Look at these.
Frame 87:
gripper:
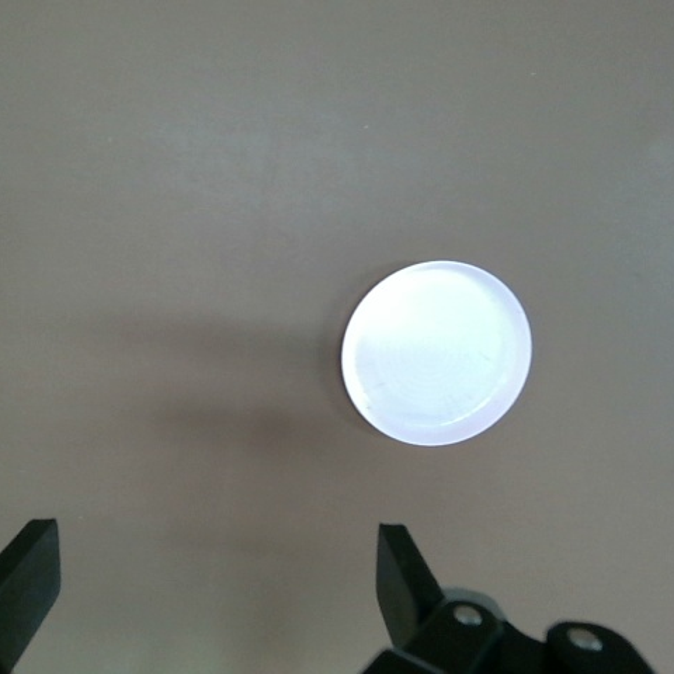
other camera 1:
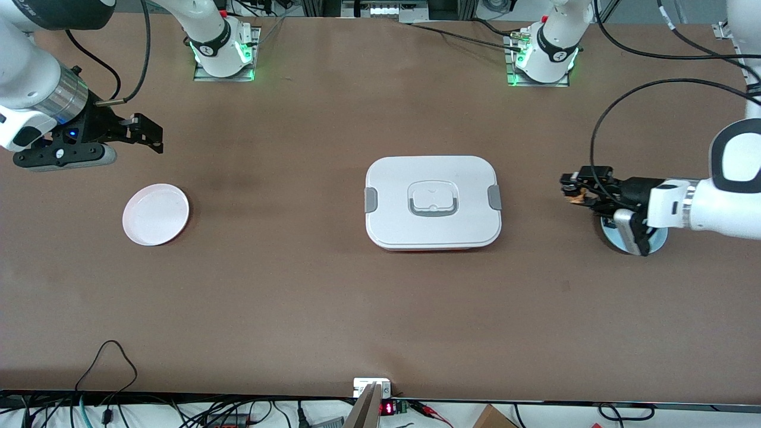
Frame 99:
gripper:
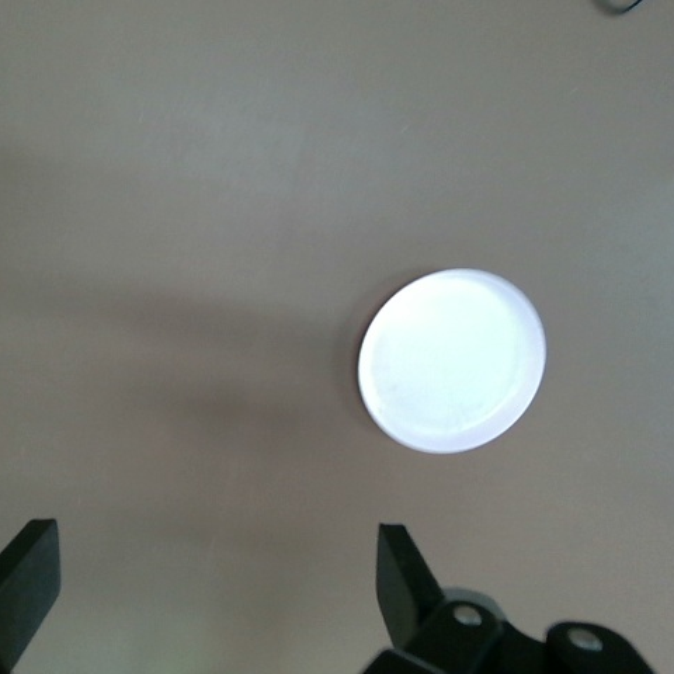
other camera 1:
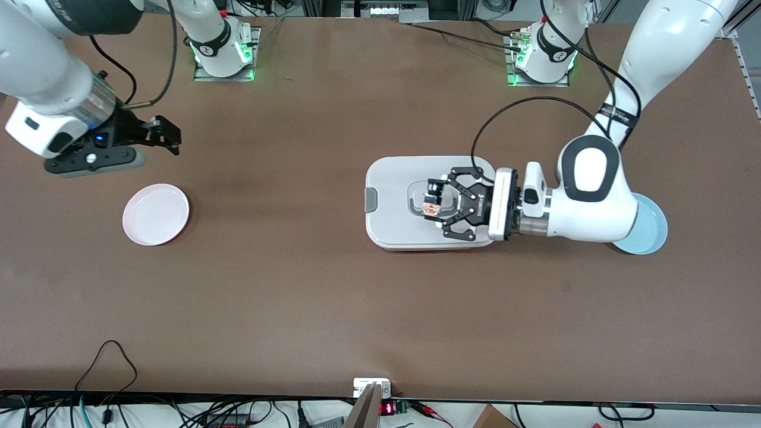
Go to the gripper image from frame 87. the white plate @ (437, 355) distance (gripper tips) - 43 cm
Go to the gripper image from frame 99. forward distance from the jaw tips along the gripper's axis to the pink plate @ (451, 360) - 38 cm
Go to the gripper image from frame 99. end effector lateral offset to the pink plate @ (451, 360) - right by 21 cm
